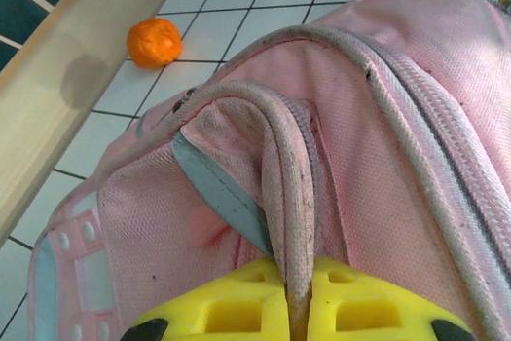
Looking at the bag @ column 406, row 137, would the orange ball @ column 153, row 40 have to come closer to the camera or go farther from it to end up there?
Closer.
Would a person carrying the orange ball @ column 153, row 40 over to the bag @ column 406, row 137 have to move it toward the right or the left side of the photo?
Right.
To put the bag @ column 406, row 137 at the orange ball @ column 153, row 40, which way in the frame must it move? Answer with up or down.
Up.
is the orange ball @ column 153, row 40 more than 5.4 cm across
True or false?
True.
